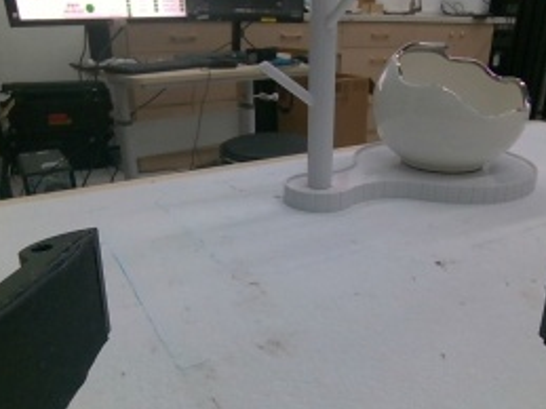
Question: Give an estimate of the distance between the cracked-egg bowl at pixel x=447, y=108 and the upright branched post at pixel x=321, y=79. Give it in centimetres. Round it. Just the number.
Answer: 11

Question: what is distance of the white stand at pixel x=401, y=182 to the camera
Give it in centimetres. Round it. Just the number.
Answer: 39

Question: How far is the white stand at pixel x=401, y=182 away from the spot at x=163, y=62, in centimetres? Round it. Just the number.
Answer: 137

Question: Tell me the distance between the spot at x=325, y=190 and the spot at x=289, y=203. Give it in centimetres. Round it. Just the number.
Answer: 3

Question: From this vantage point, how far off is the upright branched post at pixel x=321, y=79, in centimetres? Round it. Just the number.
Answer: 34

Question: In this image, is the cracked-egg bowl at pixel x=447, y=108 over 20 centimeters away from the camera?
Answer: yes

